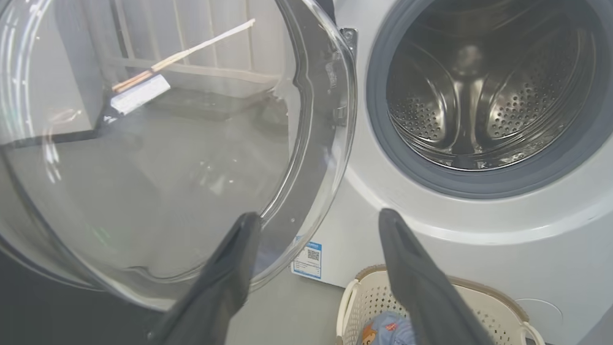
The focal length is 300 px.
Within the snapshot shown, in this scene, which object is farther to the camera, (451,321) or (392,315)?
(392,315)

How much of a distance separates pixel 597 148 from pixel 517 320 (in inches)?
10.99

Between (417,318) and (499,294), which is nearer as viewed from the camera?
(417,318)

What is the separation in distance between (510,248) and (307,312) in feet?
1.246

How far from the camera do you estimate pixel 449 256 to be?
1.611 ft

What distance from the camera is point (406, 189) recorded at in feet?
1.581

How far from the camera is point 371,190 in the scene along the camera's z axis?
502 mm

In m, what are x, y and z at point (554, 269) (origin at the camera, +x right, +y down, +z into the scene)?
(0.379, 0.149, 0.436)

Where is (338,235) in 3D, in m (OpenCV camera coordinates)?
(0.058, 0.116, 0.556)

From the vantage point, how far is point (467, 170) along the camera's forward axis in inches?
17.74

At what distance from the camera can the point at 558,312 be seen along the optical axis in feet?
1.537

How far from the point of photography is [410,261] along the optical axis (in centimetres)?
8.4

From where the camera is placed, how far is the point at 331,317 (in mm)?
588

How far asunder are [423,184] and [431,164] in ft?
0.108

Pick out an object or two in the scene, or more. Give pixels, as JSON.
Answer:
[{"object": "long-handled brush", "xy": [137, 90]}]

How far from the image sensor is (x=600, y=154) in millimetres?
355

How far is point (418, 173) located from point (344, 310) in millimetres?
232

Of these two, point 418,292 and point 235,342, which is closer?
point 418,292
